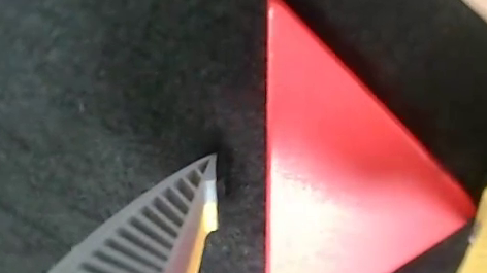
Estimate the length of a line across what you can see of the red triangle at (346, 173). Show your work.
Actual span ≈ 3.9 cm
Edges: (266, 173), (449, 175)
Span in the image = sqrt((449 - 266)^2 + (175 - 173)^2) = 183 px
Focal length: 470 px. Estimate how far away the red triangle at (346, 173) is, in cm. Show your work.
Distance from the camera = focal length * actual span / span in the image = 470 * 3.9 / 183 = 10.0 cm
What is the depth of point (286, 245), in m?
0.111
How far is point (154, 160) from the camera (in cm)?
10.6
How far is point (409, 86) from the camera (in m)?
0.096
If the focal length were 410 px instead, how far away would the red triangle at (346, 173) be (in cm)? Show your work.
Distance from the camera = focal length * actual span / span in the image = 410 * 3.9 / 183 = 8.7 cm
